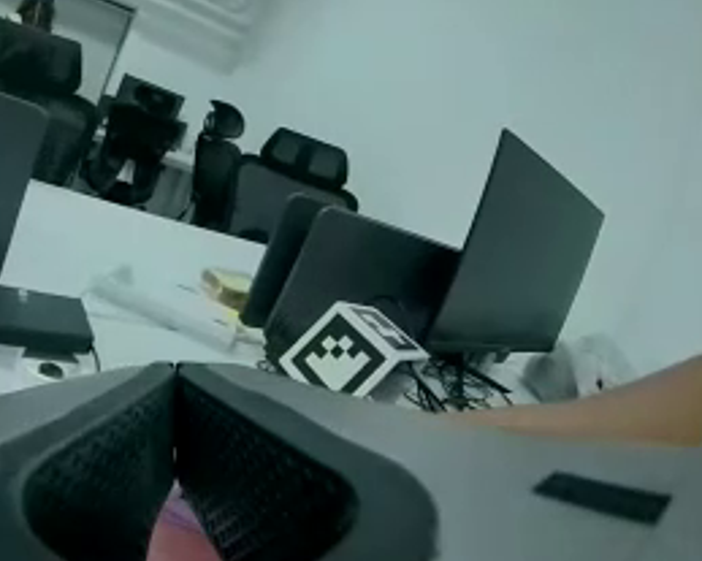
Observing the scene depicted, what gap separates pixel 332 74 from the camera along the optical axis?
7.527 feet

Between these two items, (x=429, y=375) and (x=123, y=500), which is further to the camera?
(x=429, y=375)

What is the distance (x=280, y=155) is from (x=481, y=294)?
1071mm

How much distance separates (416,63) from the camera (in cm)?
188.7

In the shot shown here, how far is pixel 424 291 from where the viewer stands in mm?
839

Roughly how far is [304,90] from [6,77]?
1983 mm

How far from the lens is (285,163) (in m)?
1.597

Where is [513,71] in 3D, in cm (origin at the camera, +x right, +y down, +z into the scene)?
(68.7, -75.7, 155.9)

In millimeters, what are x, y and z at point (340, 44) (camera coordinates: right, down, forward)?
(21, -1386, 2271)

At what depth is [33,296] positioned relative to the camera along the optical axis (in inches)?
15.97

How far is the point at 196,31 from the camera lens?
2.850 meters

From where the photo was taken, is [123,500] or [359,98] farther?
[359,98]

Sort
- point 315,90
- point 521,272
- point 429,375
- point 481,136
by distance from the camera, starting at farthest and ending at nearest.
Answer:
point 315,90, point 481,136, point 429,375, point 521,272

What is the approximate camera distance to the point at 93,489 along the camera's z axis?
0.073 metres

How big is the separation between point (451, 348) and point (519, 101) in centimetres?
118.5

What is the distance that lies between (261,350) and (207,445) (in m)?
0.571

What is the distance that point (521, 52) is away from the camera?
1.535 m

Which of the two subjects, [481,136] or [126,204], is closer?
[481,136]

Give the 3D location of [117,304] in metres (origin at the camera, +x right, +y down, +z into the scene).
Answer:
(-0.333, 0.052, 0.549)

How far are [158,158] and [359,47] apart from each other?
1484 millimetres

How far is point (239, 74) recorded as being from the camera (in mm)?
3074

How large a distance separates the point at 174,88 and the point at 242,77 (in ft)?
1.974

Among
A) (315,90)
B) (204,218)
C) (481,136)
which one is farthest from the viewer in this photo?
(315,90)
